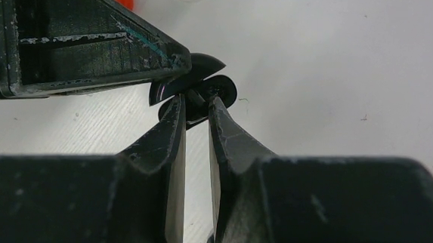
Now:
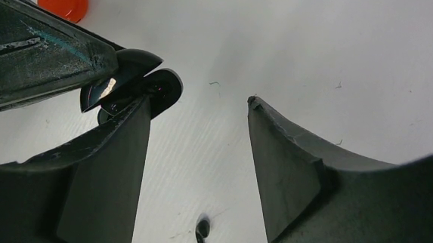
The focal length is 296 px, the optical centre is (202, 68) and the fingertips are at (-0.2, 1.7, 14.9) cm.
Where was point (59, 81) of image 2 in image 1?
[138, 73]
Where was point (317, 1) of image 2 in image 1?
[350, 33]
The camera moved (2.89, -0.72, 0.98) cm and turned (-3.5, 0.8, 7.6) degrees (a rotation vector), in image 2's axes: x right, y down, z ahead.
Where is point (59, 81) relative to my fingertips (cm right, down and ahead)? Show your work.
Match in image 1: (138, 73)
Lens distortion: small
With the camera's turn undone = (138, 73) rotated by (3.5, -0.8, -7.6) degrees = (134, 64)
Shift in x = 134 − 59 = 75 px
Pixels from centre = 134 − 202 = -68 px
Depth = (focal length × move right − pixels from centre × move ahead) / shift = (296 × 2.89 − (-68) × 0.98) / 75 = (855.44 − (-66.64)) / 75 = 922.08 / 75 = 12.3 cm
Right of the camera = (x − centre x) × depth / focal length = (59 − 202) × 12.3 / 296 = -5.9 cm
Down from the camera = (y − centre y) × depth / focal length = (81 − 68) × 12.3 / 296 = 0.5 cm
Offset = (right, down, depth) − fingertips = (-5.9, 0.5, 12.3) − (-0.2, 1.7, 14.9) = (-5.7, -1.2, -2.6) cm
Between the fingers? no
